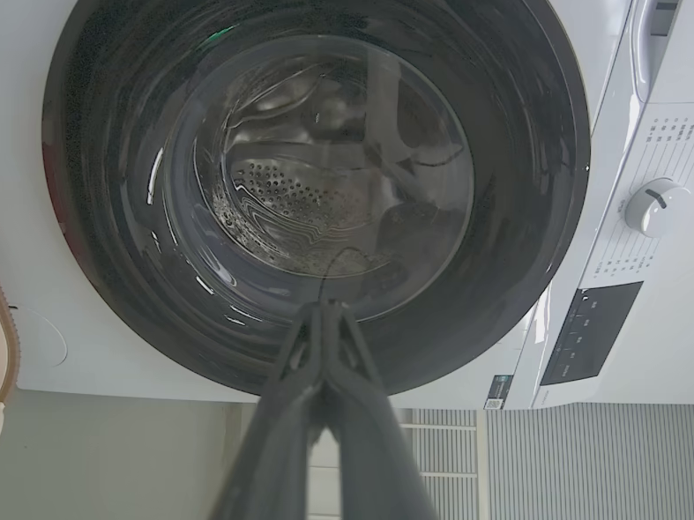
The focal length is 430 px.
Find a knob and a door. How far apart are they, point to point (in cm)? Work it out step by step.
Knob: pixel (654, 207), depth ≈ 42.1 cm
Door: pixel (123, 205), depth ≈ 42.9 cm
Offset in the image plane ≈ 52.9 cm
Depth offset = 42.9 − 42.1 = 0.8 cm
Straight-line distance = √(offset in the image plane² + depth offset²) = √(52.9² + 0.8²) = 52.9 cm
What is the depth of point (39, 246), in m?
0.489
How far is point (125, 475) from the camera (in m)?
1.001
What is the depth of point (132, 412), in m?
1.034
